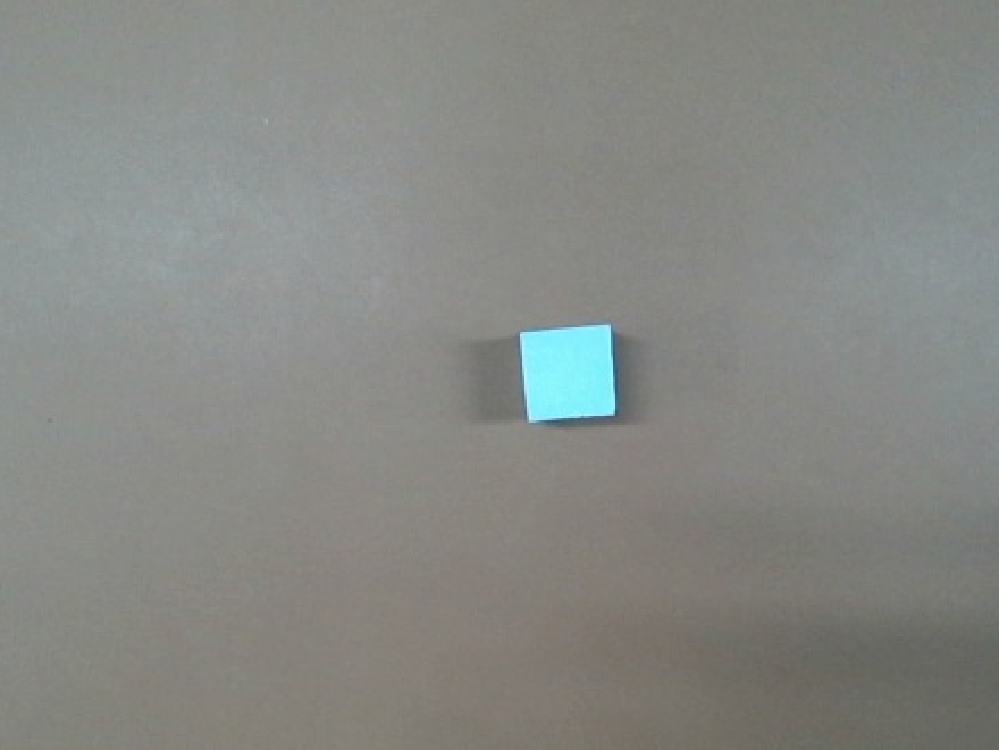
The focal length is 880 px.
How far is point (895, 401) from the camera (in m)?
0.649
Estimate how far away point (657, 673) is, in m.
0.678
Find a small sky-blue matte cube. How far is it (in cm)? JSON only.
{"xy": [564, 360], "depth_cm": 57.9}
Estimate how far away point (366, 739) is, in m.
0.687
